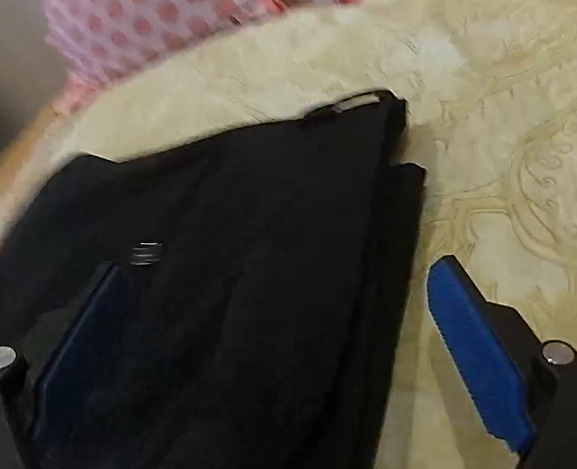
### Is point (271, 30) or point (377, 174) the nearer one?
point (377, 174)

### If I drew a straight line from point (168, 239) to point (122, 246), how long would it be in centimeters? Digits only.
3.6

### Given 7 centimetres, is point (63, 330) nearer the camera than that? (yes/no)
No.

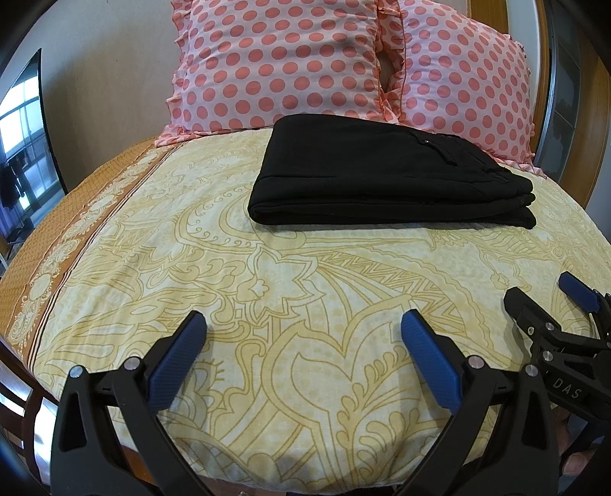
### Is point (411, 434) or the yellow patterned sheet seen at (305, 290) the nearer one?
point (411, 434)

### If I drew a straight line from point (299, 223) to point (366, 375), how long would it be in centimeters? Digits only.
11.5

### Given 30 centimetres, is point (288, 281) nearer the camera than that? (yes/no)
Yes.

